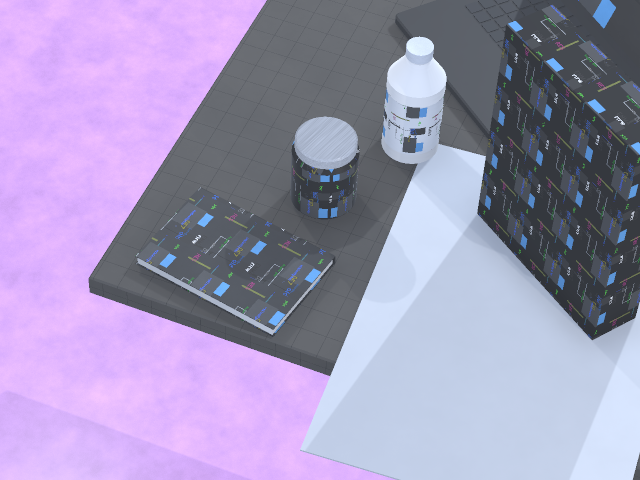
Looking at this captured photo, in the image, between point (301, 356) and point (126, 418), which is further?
point (126, 418)

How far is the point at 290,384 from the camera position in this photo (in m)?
2.684

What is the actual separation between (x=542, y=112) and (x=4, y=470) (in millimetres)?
1124

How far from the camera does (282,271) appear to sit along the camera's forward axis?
75.64 inches

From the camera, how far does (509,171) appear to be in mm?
1897

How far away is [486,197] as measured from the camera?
196.5cm

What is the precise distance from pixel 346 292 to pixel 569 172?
28.4 cm

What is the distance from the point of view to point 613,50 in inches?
85.14

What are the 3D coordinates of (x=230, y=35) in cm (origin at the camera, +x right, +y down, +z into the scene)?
(-15.8, -36.1, 317.3)

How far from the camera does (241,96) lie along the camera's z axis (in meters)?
2.109

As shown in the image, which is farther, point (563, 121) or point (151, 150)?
point (151, 150)

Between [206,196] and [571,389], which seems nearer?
[571,389]

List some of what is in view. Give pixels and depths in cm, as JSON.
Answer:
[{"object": "book", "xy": [236, 261], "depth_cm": 192.8}, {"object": "bottle", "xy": [414, 104], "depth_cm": 197.4}]

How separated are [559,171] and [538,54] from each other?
126mm

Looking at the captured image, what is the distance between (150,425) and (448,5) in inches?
31.85

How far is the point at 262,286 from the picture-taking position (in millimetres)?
1907

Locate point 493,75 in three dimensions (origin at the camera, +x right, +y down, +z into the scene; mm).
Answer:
(205, -194, 2127)

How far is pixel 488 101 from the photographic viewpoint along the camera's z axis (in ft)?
6.885
